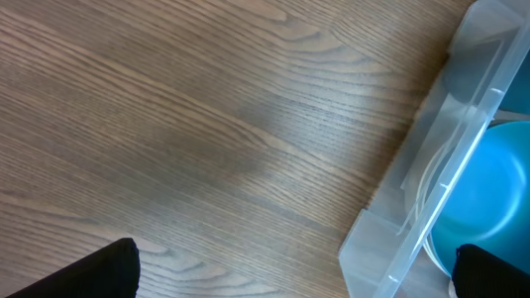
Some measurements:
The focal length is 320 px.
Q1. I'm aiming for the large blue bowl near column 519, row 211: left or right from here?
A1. Right

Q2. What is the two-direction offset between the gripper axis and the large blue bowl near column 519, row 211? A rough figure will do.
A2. Right by 10 inches, down by 6 inches

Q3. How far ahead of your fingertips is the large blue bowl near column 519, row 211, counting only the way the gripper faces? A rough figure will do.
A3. Around 9 inches

